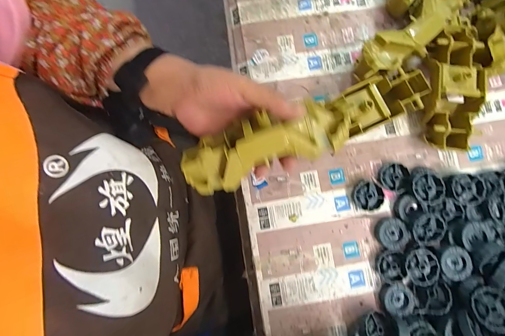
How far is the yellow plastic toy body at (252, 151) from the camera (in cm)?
26.4
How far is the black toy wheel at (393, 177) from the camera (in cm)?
35.8
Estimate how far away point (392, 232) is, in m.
0.34
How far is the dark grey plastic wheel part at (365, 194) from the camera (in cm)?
35.8
